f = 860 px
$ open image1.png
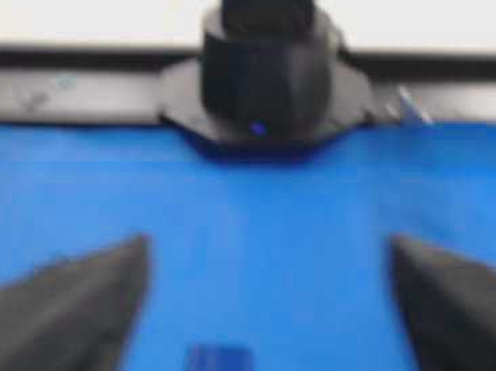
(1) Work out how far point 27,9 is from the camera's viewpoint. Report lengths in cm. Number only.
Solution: 277.3
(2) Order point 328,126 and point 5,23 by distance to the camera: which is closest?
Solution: point 328,126
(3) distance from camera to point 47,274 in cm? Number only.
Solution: 13.1
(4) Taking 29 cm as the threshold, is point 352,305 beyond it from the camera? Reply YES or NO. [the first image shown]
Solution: YES.
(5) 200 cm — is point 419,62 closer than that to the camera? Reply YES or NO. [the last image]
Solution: YES.
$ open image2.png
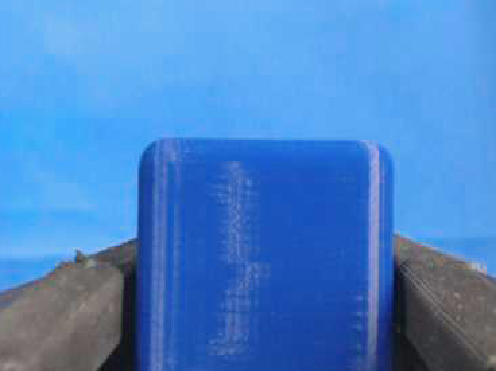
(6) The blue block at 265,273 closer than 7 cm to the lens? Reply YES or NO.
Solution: NO.
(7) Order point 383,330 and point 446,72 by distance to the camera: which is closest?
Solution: point 383,330
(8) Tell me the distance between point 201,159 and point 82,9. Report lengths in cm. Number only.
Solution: 25.2
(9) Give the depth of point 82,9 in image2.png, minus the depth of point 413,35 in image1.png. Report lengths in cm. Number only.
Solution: -191.7
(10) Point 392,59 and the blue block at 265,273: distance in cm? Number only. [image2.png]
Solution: 24.0
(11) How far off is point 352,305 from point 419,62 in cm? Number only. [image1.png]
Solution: 41.3
